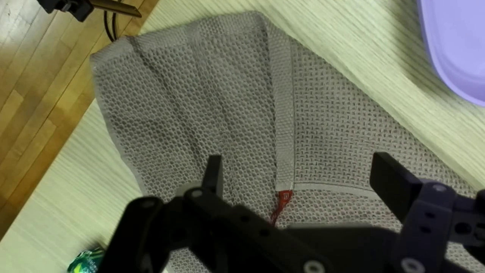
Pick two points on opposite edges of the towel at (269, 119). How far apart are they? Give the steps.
Real size ≈ 32.0 cm
Edge pixels: (94, 80), (437, 157)
Size in pixels = √((437 - 94)² + (157 - 80)²) = 352 px
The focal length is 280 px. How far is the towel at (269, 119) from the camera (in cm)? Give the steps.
Depth = focal length × real size / size in pixels = 280 × 32.0 / 352 = 25.5 cm
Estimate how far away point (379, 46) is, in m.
0.226
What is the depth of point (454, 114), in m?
0.231
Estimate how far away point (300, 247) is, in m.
0.076
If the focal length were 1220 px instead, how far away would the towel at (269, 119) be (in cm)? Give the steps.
Depth = focal length × real size / size in pixels = 1220 × 32.0 / 352 = 110.9 cm
